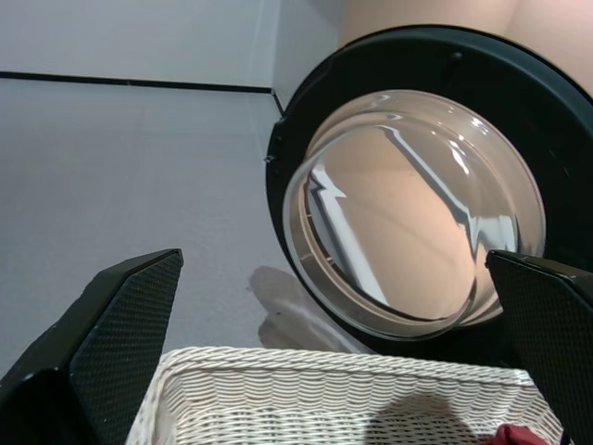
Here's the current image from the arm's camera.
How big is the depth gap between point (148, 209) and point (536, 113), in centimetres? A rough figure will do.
67 centimeters
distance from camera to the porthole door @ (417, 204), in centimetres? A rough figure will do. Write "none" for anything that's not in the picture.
36 centimeters
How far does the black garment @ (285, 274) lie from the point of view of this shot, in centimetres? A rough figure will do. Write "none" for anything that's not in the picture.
none
